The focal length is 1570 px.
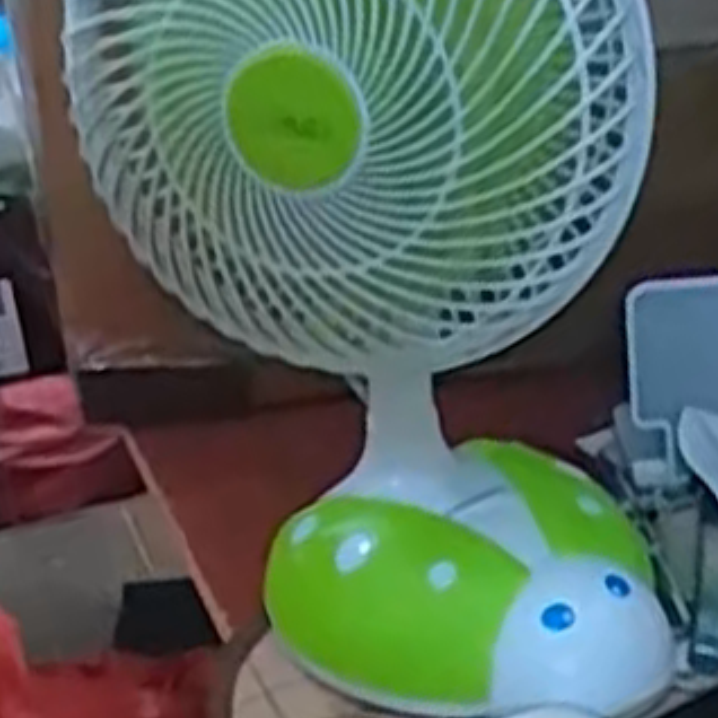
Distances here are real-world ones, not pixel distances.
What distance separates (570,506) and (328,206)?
0.195 m

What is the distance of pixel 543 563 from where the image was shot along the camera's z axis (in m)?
0.627

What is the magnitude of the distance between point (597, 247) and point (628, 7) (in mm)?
83

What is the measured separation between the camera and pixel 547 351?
0.869 metres

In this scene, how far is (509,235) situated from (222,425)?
1.057 ft

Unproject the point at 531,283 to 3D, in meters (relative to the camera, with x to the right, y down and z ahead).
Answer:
(0.062, -0.027, 0.563)

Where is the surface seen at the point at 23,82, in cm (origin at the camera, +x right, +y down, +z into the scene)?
(-17.1, -14.0, 82.6)

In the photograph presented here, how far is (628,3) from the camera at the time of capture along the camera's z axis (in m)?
0.524

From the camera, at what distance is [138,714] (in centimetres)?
83.0

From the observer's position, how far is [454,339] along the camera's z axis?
1.919ft

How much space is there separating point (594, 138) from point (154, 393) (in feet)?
1.176

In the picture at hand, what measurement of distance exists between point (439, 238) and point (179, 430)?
1.058ft

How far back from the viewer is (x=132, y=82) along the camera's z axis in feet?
1.795

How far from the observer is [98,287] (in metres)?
0.773

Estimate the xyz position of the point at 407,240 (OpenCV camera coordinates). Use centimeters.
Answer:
(1.7, -4.0, 54.1)

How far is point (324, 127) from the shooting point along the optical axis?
1.708 feet

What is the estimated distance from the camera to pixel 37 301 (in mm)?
855

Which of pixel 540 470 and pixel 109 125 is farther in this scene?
pixel 540 470

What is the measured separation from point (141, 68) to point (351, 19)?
7.6 cm
